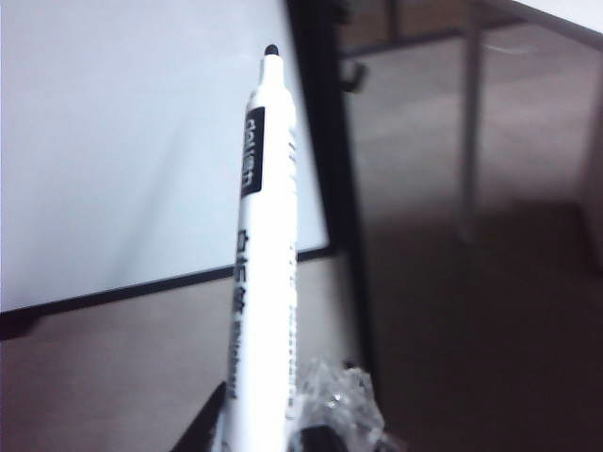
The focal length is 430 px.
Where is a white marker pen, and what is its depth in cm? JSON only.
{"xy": [260, 385], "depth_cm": 8.0}
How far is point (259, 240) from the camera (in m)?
0.093
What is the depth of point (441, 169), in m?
1.820
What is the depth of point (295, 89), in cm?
35.8
